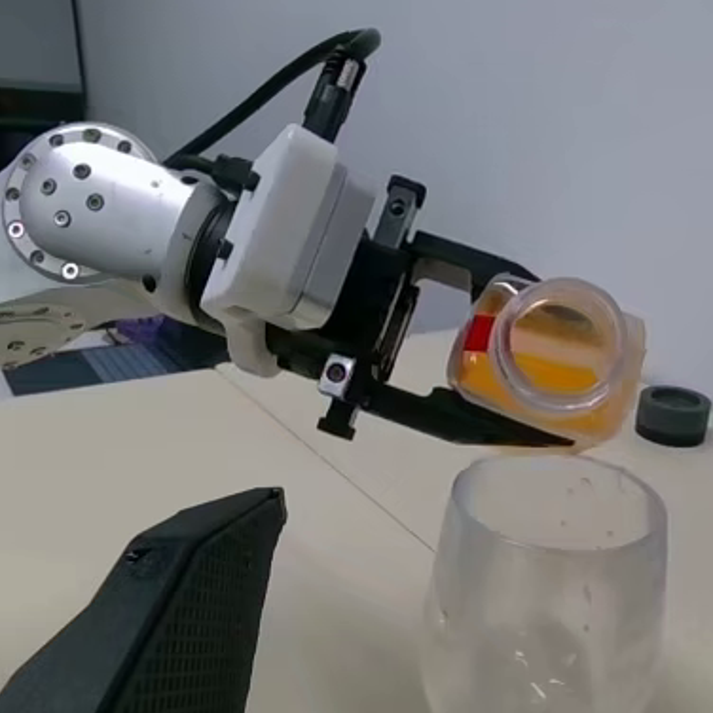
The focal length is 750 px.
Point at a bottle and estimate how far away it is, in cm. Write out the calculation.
Pixel: (548, 353)
Endpoints: (472, 314), (634, 392)
Size in the image = √((634 − 472)² + (392 − 314)²) = 180 px
Physical size ≈ 5.2 cm
Depth = focal length × physical size ÷ size in the image = 750 × 5.2 ÷ 180 = 21.7 cm
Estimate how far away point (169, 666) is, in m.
0.066
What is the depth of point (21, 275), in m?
0.248
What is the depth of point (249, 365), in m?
0.257
